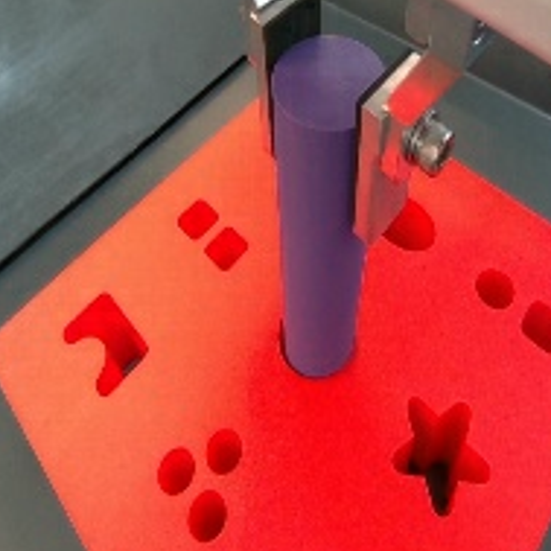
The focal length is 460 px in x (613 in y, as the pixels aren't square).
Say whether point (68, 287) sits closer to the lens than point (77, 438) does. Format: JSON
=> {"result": false}
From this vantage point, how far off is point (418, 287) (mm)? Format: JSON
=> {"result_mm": 215}
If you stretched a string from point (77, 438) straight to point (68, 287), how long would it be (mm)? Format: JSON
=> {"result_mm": 66}
